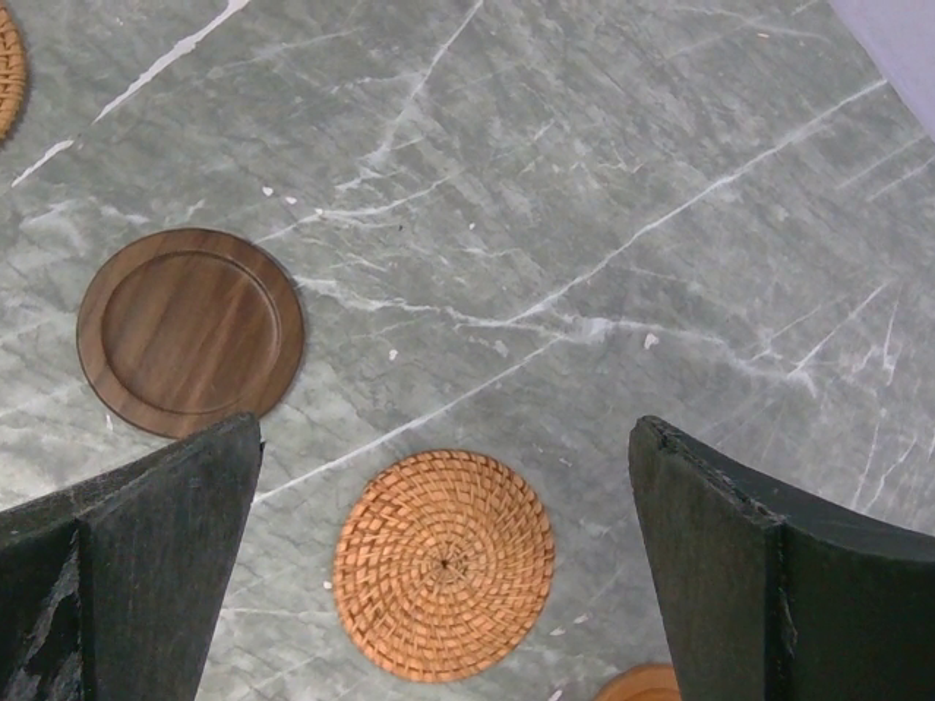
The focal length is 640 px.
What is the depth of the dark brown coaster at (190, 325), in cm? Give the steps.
Physical span ≈ 9.0 cm
Edge pixels: (79, 358), (299, 301)
Span in pixels = √((299 − 79)² + (358 − 301)²) = 227 px
Distance = focal length × physical span / span in pixels = 640 × 9.0 / 227 = 25.4 cm
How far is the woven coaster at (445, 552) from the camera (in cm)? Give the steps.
Physical span ≈ 10.6 cm
Edge pixels: (348, 518), (539, 614)
Span in pixels = √((539 − 348)² + (614 − 518)²) = 214 px
Distance = focal length × physical span / span in pixels = 640 × 10.6 / 214 = 31.7 cm
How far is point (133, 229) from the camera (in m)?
0.269
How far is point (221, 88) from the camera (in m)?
0.284
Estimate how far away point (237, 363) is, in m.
0.273
